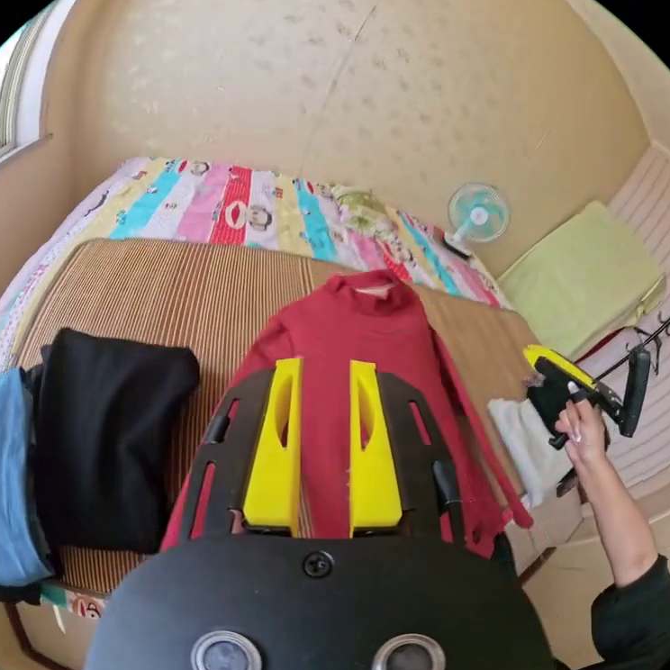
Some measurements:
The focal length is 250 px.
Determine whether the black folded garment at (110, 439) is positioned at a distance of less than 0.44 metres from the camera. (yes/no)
Yes.
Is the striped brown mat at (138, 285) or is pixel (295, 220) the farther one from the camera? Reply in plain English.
The more distant is pixel (295, 220).
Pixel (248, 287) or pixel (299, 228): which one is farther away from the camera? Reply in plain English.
Pixel (299, 228) is further away.
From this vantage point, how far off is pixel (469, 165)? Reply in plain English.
Roughly 1.312 metres.
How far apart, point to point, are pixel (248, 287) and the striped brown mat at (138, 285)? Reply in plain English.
Close to 0.283 metres.
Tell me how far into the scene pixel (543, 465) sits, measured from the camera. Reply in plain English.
0.539 metres from the camera.
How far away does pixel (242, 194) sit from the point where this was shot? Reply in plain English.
Looks like 0.966 metres.
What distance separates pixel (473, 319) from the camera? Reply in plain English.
Somewhere near 1.008 metres.
